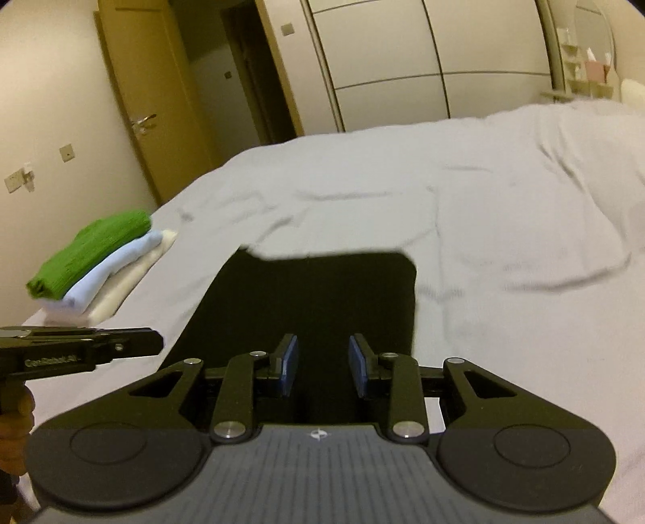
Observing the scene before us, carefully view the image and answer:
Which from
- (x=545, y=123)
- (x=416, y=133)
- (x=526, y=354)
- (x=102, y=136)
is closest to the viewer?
(x=526, y=354)

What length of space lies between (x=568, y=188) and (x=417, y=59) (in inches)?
61.27

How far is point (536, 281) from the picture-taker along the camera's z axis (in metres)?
0.272

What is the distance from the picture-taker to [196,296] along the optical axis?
15.49 inches

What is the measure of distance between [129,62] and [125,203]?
2.955ft

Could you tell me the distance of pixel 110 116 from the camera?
1238 millimetres

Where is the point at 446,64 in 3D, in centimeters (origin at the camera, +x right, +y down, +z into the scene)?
(75.3, -127.1, 137.6)

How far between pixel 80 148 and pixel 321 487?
178.2cm

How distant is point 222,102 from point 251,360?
10.509 ft

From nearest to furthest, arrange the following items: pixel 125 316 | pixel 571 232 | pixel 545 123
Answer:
pixel 571 232 → pixel 125 316 → pixel 545 123

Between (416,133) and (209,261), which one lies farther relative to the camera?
(416,133)

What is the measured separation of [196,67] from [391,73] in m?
2.107

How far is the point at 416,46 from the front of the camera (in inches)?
53.78

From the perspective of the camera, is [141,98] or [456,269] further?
[141,98]

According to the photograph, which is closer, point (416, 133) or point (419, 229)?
point (419, 229)

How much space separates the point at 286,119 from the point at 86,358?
3.079 metres

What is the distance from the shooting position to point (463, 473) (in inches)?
1.66

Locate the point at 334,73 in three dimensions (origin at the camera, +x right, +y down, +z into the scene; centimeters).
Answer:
(8.4, -128.5, 160.6)

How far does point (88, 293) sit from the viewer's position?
1.287 feet

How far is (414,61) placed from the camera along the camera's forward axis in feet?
4.692

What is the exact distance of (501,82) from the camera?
131.6 cm

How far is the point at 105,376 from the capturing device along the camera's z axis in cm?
28.8

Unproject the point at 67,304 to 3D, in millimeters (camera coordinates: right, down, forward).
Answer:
(-427, 48, 372)
